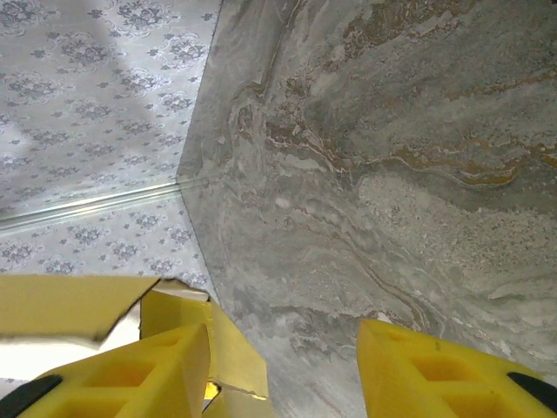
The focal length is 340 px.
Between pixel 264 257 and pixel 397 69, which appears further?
pixel 264 257

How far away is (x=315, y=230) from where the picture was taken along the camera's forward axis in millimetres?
366

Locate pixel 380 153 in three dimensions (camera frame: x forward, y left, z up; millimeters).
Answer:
(262, -78, 43)

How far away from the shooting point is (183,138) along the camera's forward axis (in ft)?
2.250

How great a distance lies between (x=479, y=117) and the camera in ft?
0.632

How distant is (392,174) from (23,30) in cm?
40.9

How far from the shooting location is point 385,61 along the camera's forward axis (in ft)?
0.779

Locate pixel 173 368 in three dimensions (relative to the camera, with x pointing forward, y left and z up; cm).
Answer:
(6.8, 2.1, -3.2)

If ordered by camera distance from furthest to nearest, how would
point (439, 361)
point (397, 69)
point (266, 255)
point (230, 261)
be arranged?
point (230, 261) > point (266, 255) > point (397, 69) > point (439, 361)

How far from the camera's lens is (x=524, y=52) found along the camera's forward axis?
0.166 meters

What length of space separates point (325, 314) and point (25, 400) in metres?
0.357

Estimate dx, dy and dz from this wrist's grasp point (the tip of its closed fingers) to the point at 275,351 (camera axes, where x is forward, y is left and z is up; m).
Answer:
(0.462, 0.008, -0.197)

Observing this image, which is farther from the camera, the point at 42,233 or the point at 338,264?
the point at 42,233

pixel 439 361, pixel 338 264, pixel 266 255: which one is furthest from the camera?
pixel 266 255

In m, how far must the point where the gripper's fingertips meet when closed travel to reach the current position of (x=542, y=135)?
0.167

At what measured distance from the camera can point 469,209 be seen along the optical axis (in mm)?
211

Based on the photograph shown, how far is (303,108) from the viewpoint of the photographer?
0.332m

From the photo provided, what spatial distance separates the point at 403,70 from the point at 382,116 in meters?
0.035

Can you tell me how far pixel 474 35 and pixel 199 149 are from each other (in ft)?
1.696

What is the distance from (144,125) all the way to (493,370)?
2.053ft

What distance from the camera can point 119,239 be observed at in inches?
30.42

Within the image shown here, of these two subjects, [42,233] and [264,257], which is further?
[42,233]

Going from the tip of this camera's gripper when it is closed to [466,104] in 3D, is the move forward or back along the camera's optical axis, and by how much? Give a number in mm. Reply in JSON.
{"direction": "forward", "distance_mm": 103}

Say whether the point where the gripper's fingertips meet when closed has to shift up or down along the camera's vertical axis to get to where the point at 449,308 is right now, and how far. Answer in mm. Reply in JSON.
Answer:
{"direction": "down", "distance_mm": 36}

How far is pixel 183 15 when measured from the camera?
0.417 metres

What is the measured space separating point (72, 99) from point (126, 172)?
10.38 inches

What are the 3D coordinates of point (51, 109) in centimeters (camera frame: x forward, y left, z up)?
(47.7, 32.3, 14.2)
